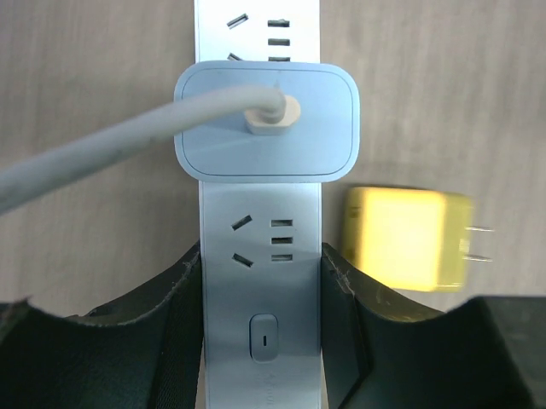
1. Between the yellow cube adapter and the light blue rounded plug, which would max() with key set to pixel x return, the light blue rounded plug or the yellow cube adapter?
the yellow cube adapter
2. Starting a slow downward pan at the top of the picture, which would a viewer see before the other: the light blue rounded plug or the yellow cube adapter?
the light blue rounded plug
3. Suppose the picture is mirrored top-to-bottom. Is the yellow cube adapter then to the left or right of the light blue rounded plug?
right
